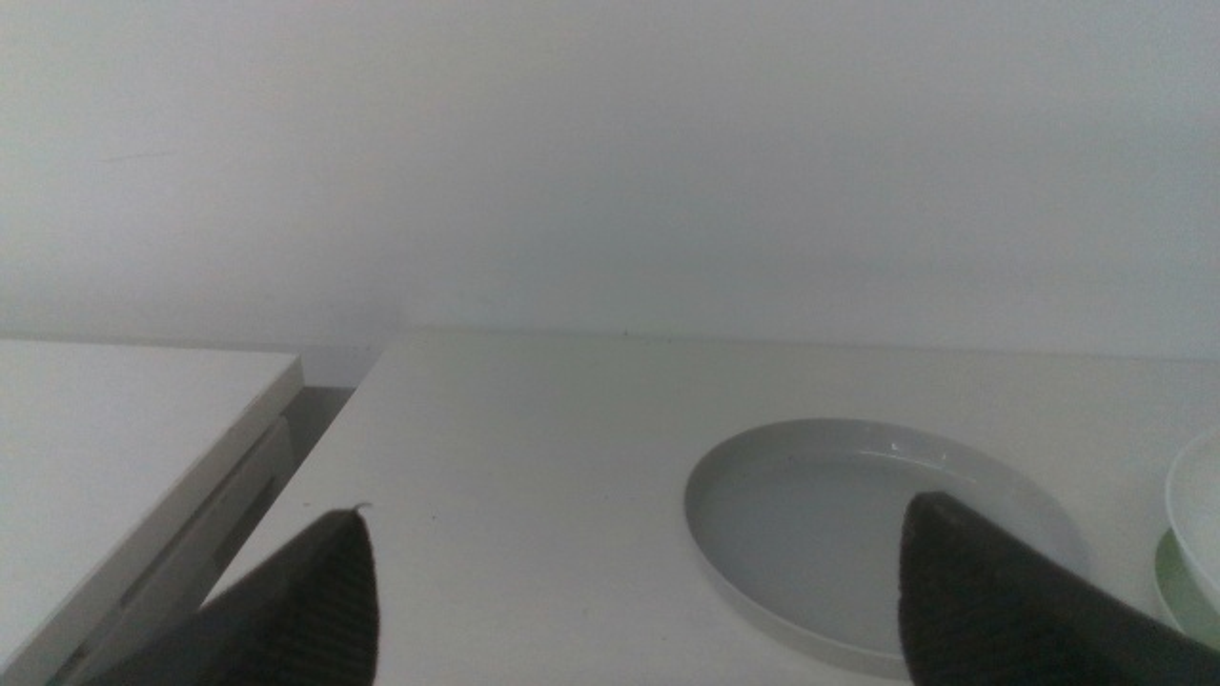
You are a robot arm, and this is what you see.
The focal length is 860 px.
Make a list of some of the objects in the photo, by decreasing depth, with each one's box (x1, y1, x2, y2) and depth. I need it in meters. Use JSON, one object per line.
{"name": "white bowl", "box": [1167, 427, 1220, 610], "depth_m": 0.485}
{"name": "gray round plate", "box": [684, 419, 1087, 678], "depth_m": 0.445}

